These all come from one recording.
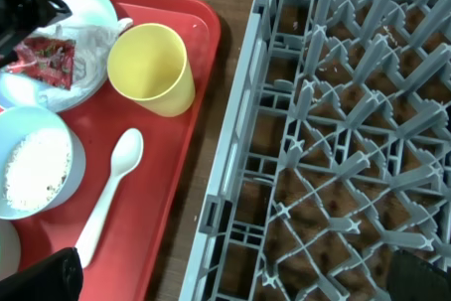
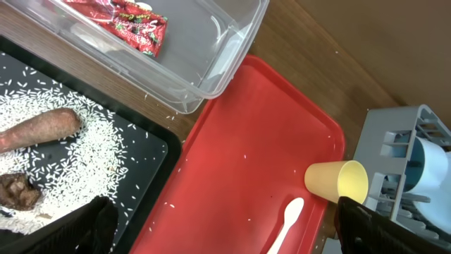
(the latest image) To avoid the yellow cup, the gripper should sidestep left.
